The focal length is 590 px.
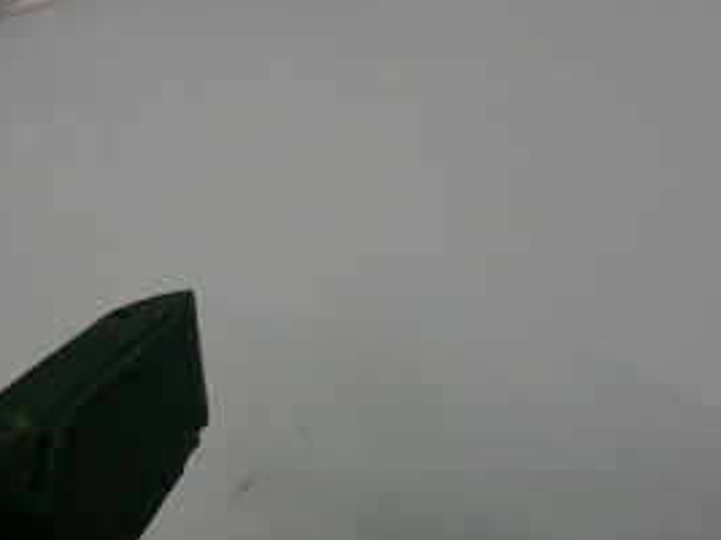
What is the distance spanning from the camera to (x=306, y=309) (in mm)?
173

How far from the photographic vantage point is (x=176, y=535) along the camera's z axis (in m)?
0.132

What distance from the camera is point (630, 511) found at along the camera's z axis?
0.122 metres

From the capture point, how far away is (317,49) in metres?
0.283

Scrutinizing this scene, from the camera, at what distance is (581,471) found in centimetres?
13.0

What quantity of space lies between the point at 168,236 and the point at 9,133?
0.103m

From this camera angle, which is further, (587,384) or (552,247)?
(552,247)

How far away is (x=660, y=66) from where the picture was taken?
0.816ft

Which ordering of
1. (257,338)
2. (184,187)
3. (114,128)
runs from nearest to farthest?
(257,338) → (184,187) → (114,128)

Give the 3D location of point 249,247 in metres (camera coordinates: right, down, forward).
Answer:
(-0.035, -0.007, 0.193)

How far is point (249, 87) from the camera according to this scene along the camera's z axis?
0.863 ft

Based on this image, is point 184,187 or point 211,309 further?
point 184,187

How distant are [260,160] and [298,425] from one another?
11.3 cm

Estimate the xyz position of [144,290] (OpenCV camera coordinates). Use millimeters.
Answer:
(-64, 6, 184)

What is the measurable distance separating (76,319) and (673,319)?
0.558 feet

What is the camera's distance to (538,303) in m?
0.165

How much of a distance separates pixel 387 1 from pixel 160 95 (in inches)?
5.22

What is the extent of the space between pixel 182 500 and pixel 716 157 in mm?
205

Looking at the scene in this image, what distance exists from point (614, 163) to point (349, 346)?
121 mm

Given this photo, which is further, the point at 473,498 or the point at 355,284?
the point at 355,284

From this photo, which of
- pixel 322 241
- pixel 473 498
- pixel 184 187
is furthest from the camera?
pixel 184 187

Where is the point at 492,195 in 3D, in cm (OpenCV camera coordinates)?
(4.6, -2.6, 19.9)

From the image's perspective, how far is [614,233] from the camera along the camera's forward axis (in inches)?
7.11
